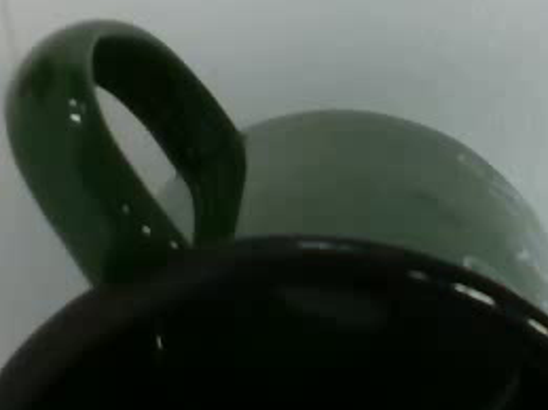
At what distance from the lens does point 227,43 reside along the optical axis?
24.6 cm

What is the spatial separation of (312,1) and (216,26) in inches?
0.74

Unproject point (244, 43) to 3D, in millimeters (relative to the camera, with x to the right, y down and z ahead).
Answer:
(-6, -31, 245)

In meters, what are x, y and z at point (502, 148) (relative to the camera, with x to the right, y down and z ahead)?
(0.043, -0.011, 0.241)

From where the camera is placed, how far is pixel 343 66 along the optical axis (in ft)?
0.797

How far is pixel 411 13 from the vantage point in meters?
0.240

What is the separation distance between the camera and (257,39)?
24.5cm

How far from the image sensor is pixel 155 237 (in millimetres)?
147

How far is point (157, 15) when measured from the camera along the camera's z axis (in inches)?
9.72

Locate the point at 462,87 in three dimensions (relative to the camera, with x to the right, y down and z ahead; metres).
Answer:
(0.035, -0.022, 0.240)

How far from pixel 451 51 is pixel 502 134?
18 mm

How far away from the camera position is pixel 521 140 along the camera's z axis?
240 millimetres

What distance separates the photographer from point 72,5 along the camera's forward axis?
24.9cm

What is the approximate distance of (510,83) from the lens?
0.239 m
